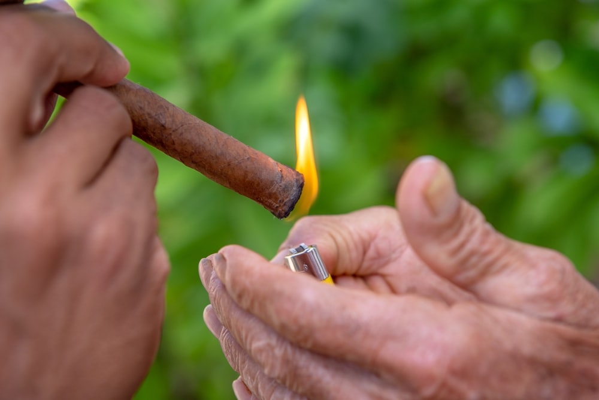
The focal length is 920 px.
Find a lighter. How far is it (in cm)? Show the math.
Location: (308, 262)
Edge pixels: (289, 250), (332, 279)
Size in the image = √((332 - 289)² + (279 - 250)²) = 52 px
Actual size ≈ 2.1 cm
Distance from the camera = focal length × actual size / size in the image = 920 × 2.1 / 52 = 37.2 cm
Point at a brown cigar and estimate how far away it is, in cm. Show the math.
Location: (207, 149)
Edge pixels: (60, 84), (297, 200)
Size in the image = √((297 - 60)² + (200 - 84)²) = 264 px
Actual size ≈ 9.6 cm
Distance from the camera = focal length × actual size / size in the image = 920 × 9.6 / 264 = 33.5 cm
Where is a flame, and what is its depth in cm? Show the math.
Location: (305, 159)
Edge pixels: (301, 96), (306, 213)
Size in the image = √((306 - 301)² + (213 - 96)²) = 117 px
Actual size ≈ 5.0 cm
Distance from the camera = focal length × actual size / size in the image = 920 × 5.0 / 117 = 39.3 cm
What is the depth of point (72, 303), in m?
0.292
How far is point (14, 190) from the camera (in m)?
0.281
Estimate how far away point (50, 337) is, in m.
0.289
